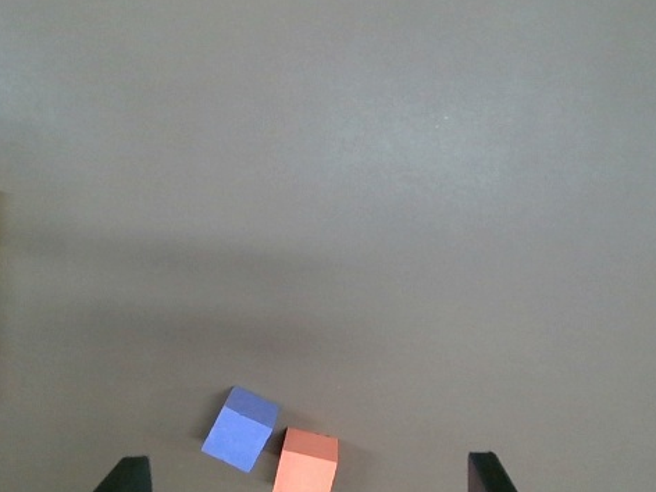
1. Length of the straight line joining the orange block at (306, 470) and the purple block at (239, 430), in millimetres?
~86 mm.
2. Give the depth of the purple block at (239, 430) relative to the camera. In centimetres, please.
~57.3 cm.
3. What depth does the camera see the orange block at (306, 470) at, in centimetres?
~57.9 cm.
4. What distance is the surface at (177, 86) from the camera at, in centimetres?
~58.9 cm.
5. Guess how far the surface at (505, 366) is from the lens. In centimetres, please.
~61.9 cm.
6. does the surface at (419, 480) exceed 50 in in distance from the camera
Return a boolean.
False
